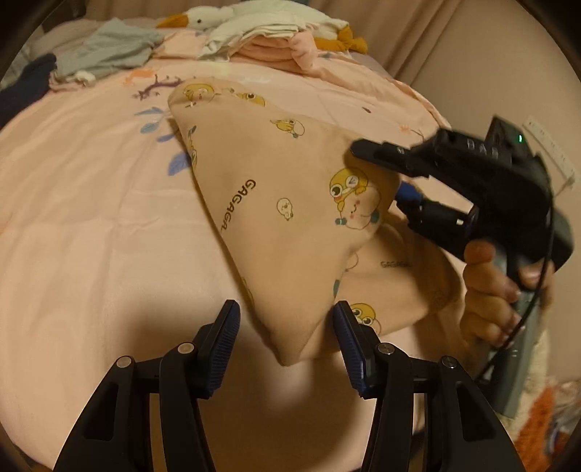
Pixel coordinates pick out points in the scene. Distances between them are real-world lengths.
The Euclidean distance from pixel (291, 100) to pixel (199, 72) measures eight inches.
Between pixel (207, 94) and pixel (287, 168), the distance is five inches.
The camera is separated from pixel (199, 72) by twelve inches.
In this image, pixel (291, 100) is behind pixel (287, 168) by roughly seven inches.
